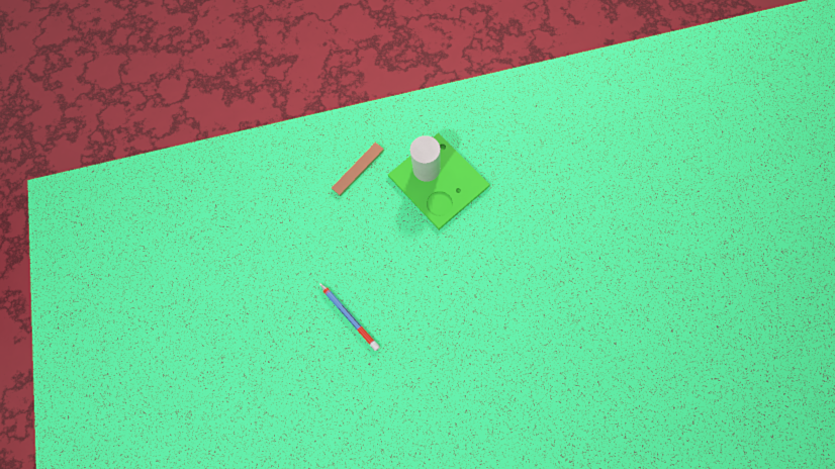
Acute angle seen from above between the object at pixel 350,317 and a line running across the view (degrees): 48
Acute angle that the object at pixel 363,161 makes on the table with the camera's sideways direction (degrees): 49
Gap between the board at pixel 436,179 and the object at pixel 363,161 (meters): 0.03
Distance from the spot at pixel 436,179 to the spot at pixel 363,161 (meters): 0.11
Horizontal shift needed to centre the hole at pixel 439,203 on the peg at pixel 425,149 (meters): 0.06
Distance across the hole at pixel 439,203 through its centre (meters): 0.04
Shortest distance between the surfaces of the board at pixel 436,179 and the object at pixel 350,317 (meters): 0.17
